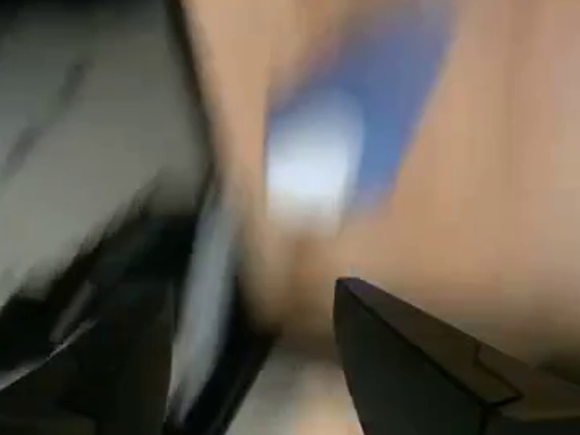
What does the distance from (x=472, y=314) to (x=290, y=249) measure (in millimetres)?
127

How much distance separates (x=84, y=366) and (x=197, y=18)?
0.297m

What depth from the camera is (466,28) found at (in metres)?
0.278

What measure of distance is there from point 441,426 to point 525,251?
27.4cm

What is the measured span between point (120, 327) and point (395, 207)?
27.8 cm

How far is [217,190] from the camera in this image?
377 millimetres

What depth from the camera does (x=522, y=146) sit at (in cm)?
29.7

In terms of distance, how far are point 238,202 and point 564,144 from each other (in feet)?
0.660

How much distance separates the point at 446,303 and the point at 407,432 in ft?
0.949

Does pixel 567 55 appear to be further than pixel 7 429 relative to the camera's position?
Yes

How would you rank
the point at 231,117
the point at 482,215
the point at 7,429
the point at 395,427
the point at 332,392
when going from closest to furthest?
1. the point at 7,429
2. the point at 395,427
3. the point at 482,215
4. the point at 231,117
5. the point at 332,392

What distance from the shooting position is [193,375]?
343 millimetres

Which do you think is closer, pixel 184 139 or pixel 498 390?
pixel 498 390

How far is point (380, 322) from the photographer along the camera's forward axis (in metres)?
0.092

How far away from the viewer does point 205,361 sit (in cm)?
35.0

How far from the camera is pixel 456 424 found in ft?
0.236

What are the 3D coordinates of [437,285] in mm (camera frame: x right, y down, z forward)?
(93, 44, 358)

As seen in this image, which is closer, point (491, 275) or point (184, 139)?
point (491, 275)

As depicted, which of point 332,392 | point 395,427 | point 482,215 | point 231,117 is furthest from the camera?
point 332,392

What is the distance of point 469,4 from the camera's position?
0.272 metres

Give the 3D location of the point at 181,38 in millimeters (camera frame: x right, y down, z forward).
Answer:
(-70, -116, 333)

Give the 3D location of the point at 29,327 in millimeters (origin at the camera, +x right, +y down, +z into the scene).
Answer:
(-246, 104, 467)

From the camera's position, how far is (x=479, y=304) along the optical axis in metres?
0.354
